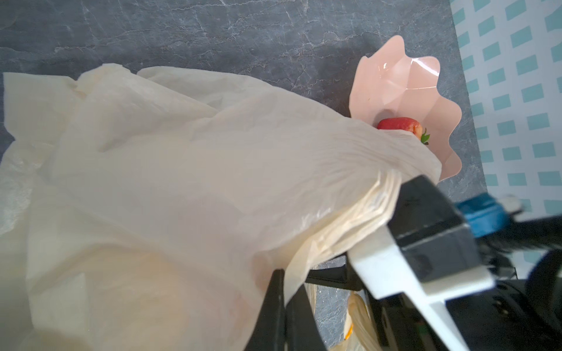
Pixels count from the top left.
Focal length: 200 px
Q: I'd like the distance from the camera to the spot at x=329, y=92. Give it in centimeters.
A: 33.6 cm.
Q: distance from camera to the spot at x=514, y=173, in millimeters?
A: 488 mm.
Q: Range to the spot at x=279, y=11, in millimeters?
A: 311 mm.
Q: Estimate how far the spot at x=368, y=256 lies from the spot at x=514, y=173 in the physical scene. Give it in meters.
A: 0.680 m.
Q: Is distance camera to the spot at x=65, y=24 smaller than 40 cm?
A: Yes.
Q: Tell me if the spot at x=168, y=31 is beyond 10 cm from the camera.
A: Yes.
